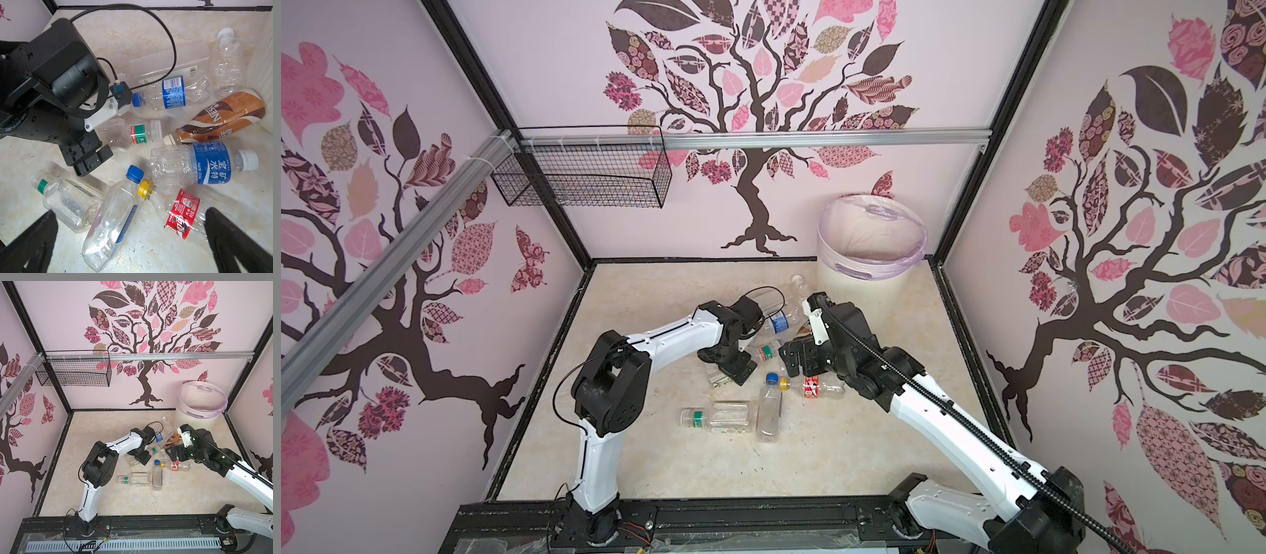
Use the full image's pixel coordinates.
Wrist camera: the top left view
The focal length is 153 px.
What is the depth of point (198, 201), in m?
0.229
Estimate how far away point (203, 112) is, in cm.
27.4
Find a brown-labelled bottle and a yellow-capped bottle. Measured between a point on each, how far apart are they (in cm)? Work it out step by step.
Brown-labelled bottle: pixel (221, 118), depth ≈ 25.2 cm
Yellow-capped bottle: pixel (178, 213), depth ≈ 22.1 cm
Gap in the image plane ≈ 15.3 cm
Depth gap = 25.2 − 22.1 = 3.1 cm
Distance = √(gap in the image plane² + depth gap²) = √(15.3² + 3.1²) = 15.6 cm
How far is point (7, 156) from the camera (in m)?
0.445
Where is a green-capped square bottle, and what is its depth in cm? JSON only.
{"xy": [69, 203], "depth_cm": 28.3}
